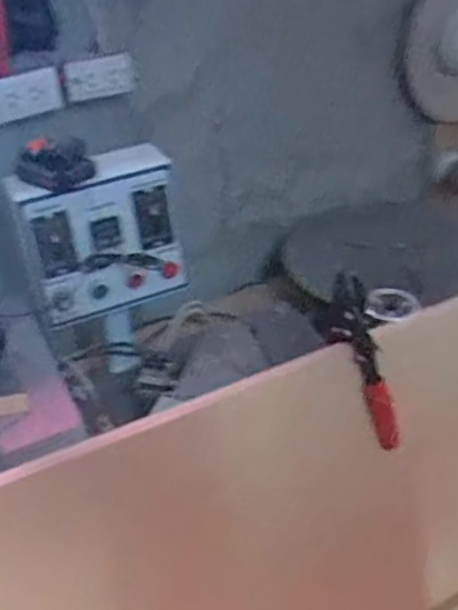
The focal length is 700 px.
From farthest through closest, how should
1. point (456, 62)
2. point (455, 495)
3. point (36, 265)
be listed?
point (456, 62) → point (36, 265) → point (455, 495)

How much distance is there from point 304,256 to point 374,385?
3.135 feet

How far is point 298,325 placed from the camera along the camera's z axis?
134.2 centimetres

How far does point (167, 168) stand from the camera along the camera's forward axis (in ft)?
3.620

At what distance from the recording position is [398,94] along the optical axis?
64.93 inches

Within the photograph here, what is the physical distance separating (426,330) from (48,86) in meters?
0.764

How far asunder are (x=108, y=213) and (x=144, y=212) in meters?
0.058

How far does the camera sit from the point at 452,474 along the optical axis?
0.962 meters

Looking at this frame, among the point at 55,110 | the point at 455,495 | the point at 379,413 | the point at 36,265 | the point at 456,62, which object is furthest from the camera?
the point at 456,62

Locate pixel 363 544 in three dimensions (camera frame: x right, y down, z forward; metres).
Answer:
(0.187, 0.335, 0.996)

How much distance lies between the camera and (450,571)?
3.296 ft

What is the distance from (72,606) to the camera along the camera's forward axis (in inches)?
36.49

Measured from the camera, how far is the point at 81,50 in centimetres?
117.4

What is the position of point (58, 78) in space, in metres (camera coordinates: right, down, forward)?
(-0.294, -0.391, 1.200)

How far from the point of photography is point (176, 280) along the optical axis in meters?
1.160

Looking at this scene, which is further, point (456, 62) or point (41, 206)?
point (456, 62)

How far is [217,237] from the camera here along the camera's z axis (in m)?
1.674

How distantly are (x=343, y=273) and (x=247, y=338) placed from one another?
0.591 metres

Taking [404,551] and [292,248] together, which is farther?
[292,248]

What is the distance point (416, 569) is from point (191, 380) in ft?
1.418

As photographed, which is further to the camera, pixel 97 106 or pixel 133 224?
pixel 97 106

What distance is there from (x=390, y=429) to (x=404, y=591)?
0.341 m

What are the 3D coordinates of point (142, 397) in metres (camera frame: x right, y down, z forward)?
(-0.144, 0.154, 1.162)
